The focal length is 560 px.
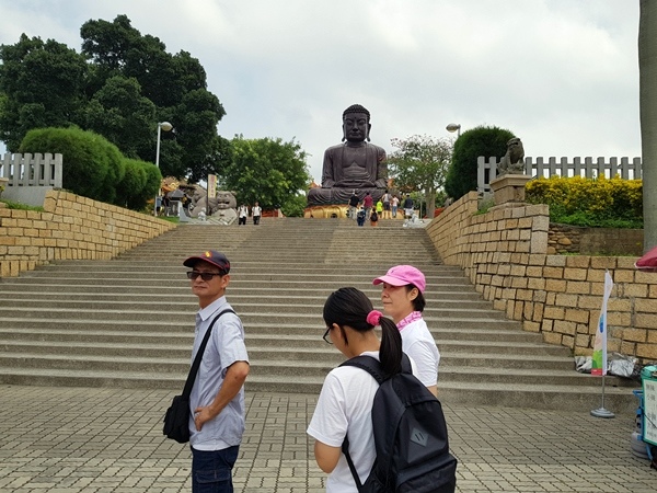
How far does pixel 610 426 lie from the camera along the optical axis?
597 centimetres

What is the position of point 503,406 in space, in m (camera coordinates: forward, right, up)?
(6.77, 2.10, -1.93)

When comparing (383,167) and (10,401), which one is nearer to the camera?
(10,401)

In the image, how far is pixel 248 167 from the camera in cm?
4675

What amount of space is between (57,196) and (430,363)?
42.1 feet

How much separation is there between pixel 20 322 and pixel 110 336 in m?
1.76

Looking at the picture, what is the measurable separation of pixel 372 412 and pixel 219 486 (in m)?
1.09

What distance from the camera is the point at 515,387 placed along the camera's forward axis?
7.03 m

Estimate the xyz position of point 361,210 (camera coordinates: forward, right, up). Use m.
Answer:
(20.34, 1.21, 1.29)

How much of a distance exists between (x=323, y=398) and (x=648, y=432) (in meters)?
4.12

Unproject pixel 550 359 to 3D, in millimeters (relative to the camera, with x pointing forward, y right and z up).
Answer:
(7754, 3054, -1561)

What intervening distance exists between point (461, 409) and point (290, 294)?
4.75 metres

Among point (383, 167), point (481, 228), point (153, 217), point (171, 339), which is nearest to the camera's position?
point (171, 339)

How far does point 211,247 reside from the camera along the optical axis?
16859 millimetres

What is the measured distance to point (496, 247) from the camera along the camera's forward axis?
10203 mm

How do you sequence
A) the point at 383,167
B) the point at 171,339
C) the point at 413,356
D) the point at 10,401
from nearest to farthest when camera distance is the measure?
the point at 413,356, the point at 10,401, the point at 171,339, the point at 383,167

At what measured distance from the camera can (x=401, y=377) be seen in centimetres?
179

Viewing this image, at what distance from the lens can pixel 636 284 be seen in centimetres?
731

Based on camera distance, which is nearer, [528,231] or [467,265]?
[528,231]

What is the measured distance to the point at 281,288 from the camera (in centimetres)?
1090

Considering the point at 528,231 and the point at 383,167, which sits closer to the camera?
the point at 528,231

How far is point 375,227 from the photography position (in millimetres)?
18797

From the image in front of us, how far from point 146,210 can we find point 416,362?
1922cm
